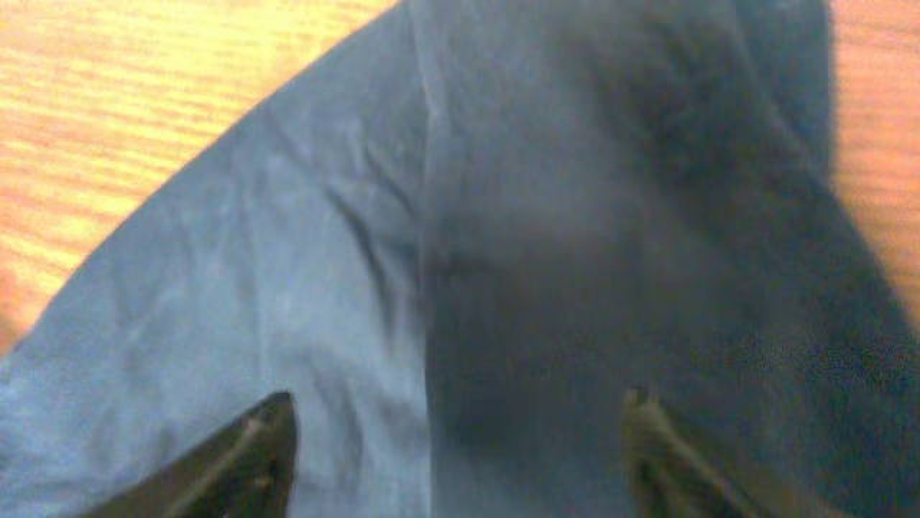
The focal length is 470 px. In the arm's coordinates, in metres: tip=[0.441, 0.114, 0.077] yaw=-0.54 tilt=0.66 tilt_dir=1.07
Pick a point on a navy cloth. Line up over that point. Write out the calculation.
Navy cloth: pixel (512, 223)
Spot straight below the gripper: (463, 401)
Gap right in the picture ≈ 0.020 m
Gap up in the picture ≈ 0.068 m
Picture right, in the arm's axes = (cos(yaw), sin(yaw)) = (cos(-0.54), sin(-0.54)) = (0.858, -0.514)
Picture up, in the arm's axes = (-sin(yaw), cos(yaw)) = (0.514, 0.858)
Move = gap right · picture right + gap up · picture up = 0.020 · (0.858, -0.514) + 0.068 · (0.514, 0.858) = (0.052, 0.048) m
Target = tip + move = (0.441, 0.114) + (0.052, 0.048) = (0.493, 0.162) m
Distance to move = √(0.052² + 0.048²) = 0.071 m
Lined up before the move (within 0.02 m)? 0.071 ≥ 0.02, so no
